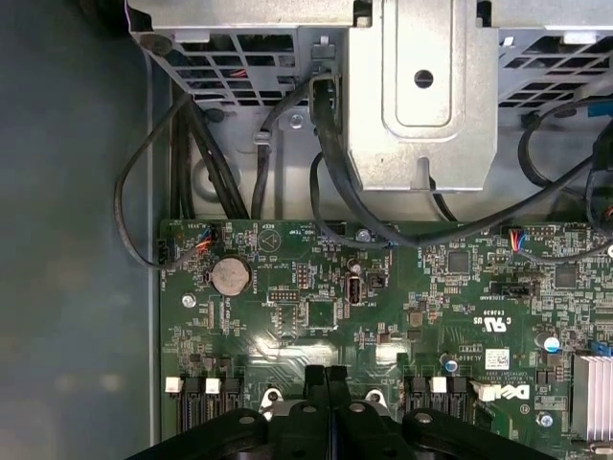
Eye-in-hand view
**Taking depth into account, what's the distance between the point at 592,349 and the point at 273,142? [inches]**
The distance is about 8.2 in.

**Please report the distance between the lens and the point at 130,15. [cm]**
12.6 cm or so.

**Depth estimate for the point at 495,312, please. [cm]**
About 20.5 cm from the camera.

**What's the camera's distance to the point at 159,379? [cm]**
It's 20.8 cm away.

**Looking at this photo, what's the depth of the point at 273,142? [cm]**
The depth is 21.9 cm.

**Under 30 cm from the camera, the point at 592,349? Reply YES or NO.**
YES

